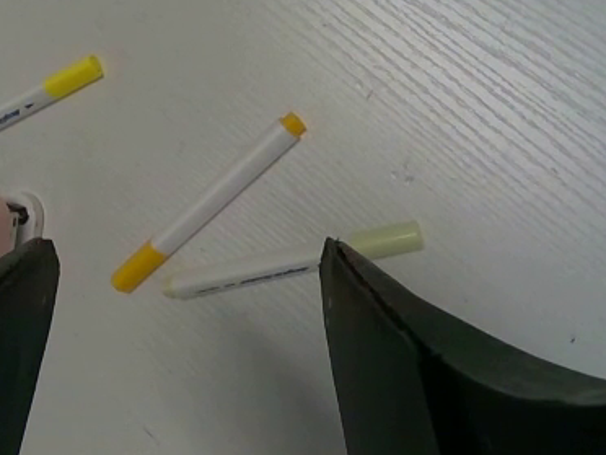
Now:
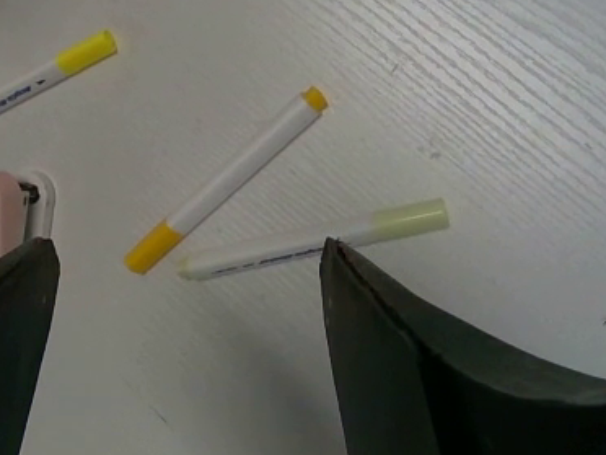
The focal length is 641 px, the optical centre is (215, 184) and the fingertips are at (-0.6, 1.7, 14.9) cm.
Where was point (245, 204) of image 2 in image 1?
[227, 225]
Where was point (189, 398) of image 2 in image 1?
[176, 413]
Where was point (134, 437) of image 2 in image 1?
[123, 451]
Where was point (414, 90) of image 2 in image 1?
[389, 116]
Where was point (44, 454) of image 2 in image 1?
out of view
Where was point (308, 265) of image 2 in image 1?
[288, 284]
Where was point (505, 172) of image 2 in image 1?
[476, 195]
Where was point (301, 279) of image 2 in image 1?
[281, 298]
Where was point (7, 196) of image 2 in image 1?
out of view
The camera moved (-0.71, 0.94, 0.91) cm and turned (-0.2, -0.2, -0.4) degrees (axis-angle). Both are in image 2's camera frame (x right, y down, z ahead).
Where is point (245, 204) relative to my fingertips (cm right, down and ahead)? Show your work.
In image 1: (227, 225)
Lens distortion: small
Corrected for the turn = (227, 225) rotated by (0.2, 0.2, 0.4) degrees = (229, 223)
Shift in y = 223 - 204 = 19 px
Pixels from centre = 223 - 184 = 39 px
Depth = (focal length · move down - pixels from centre · move ahead) / shift = (641 · 0.94 - 39 · 0.91) / 19 = (602.54 - 35.49) / 19 = 567.05 / 19 = 29.8 cm
Right of the camera = (x - centre x) · depth / focal length = (245 - 215) · 29.8 / 641 = 1.4 cm
Down from the camera = (y - centre y) · depth / focal length = (204 - 184) · 29.8 / 641 = 0.9 cm
From the fingertips = (right, down, depth) - fingertips = (1.4, 0.9, 29.8) - (-0.6, 1.7, 14.9) = (2.0, -0.8, 14.9) cm
Would the fingertips close on that exact spot? no
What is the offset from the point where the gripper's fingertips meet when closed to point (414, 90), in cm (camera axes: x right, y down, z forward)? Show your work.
In image 1: (389, 116)
Lens distortion: small
Corrected for the turn = (389, 116) rotated by (0.2, 0.2, 0.4) degrees = (392, 115)
Shift in y = 115 - 90 = 25 px
Pixels from centre = 115 - 184 = -69 px
Depth = (focal length · move down - pixels from centre · move ahead) / shift = (641 · 0.94 - (-69) · 0.91) / 25 = (602.54 - (-62.79)) / 25 = 665.33 / 25 = 26.6 cm
Right of the camera = (x - centre x) · depth / focal length = (414 - 215) · 26.6 / 641 = 8.3 cm
Down from the camera = (y - centre y) · depth / focal length = (90 - 184) · 26.6 / 641 = -3.9 cm
From the fingertips = (right, down, depth) - fingertips = (8.3, -3.9, 26.6) - (-0.6, 1.7, 14.9) = (8.9, -5.6, 11.7) cm
Would the fingertips close on that exact spot? no
